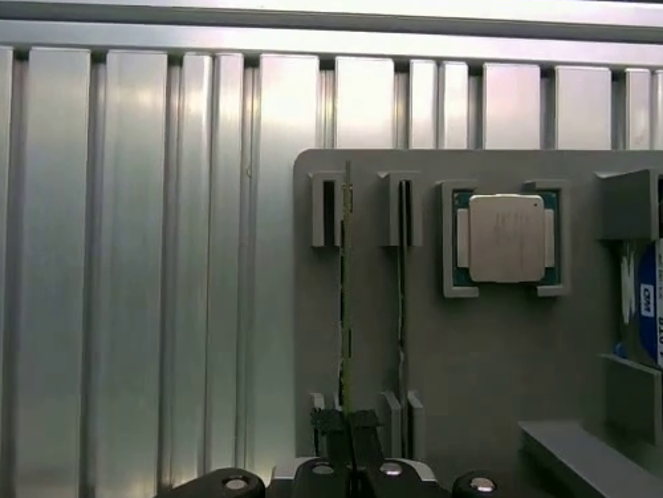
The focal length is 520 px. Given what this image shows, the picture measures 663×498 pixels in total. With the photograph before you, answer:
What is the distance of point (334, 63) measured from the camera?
0.28 m

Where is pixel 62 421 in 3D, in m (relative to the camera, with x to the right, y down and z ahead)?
(-0.137, 0.088, 0.264)

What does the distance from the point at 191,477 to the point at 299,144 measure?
0.18 metres

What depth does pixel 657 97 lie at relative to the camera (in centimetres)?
28.6

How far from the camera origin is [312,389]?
266mm

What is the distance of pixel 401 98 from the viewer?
0.912 feet

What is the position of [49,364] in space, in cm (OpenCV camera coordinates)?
(-14.4, 5.9, 26.3)

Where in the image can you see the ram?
[348, 290]

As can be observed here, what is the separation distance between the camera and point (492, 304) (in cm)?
27.1

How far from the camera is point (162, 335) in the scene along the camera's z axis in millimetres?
268

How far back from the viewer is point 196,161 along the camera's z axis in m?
0.27

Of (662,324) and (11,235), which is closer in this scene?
(662,324)

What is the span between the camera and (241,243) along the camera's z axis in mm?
271

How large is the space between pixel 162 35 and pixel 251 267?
13.0cm

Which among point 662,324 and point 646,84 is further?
point 646,84

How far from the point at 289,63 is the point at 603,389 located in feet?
0.78

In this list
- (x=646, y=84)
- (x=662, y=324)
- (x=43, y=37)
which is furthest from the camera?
(x=646, y=84)

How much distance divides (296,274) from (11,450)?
0.562ft
